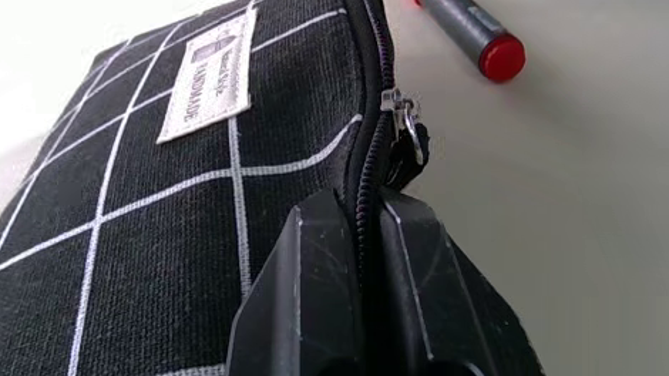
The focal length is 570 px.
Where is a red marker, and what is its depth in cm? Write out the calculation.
Location: (469, 24)
Endpoints: (448, 33), (477, 4)
Size in the image = √((477 − 448)² + (33 − 4)²) = 41 px
Real size ≈ 1.4 cm
Depth = focal length × real size ÷ size in the image = 570 × 1.4 ÷ 41 = 19.5 cm
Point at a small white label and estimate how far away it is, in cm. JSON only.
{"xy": [209, 96], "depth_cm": 14.6}
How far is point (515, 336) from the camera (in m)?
0.064
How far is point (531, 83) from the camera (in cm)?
20.6
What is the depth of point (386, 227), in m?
0.081
